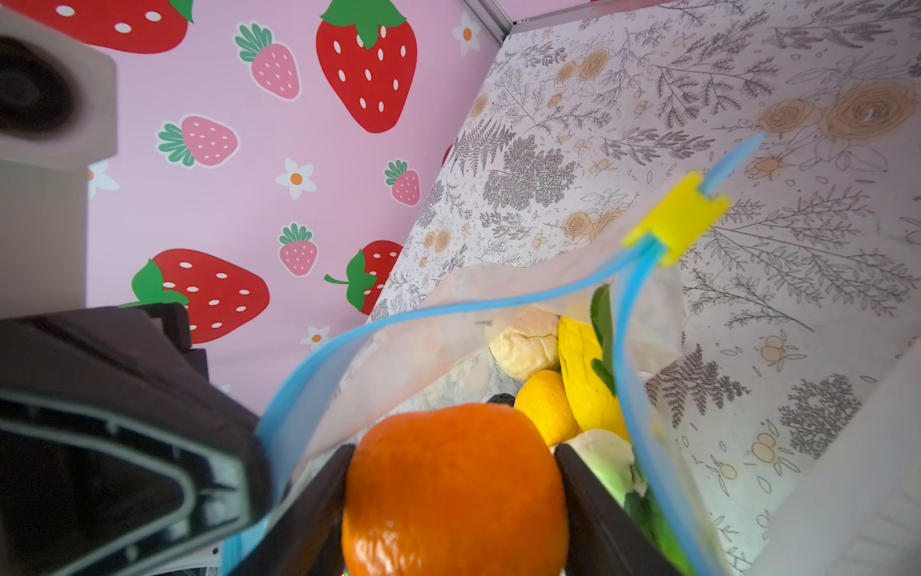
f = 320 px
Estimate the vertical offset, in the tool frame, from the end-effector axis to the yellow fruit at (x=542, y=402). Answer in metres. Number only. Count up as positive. -0.118
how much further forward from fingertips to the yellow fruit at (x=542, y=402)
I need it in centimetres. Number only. 13.4
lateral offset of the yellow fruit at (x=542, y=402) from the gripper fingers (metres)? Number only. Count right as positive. 0.074
